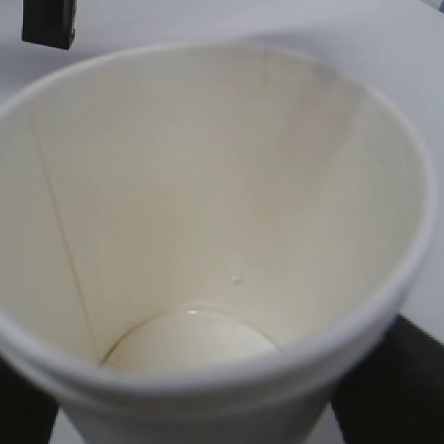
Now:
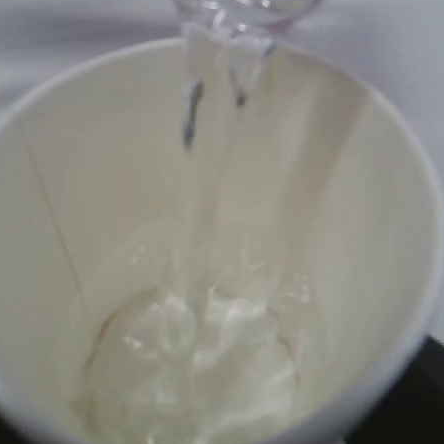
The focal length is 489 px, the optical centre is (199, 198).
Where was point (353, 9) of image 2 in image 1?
[323, 36]
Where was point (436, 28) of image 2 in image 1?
[403, 52]
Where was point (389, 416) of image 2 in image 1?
on the gripper
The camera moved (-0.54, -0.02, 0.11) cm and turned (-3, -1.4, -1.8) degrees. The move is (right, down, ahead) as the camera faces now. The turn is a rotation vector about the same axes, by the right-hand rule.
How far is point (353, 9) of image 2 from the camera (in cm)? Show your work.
Same point in image 1: (323, 36)
Lens distortion: small
Without the rotation = (323, 36) rotated by (3, 1.4, 1.8) degrees = (344, 10)
Disparity in x = 344 - 353 = -9 px, too small to triangulate
Estimated depth ≈ 35.2 cm
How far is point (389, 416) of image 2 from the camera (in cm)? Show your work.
Same point in image 1: it moves with the camera, so can't triangulate
Estimated depth ≈ 7.9 cm
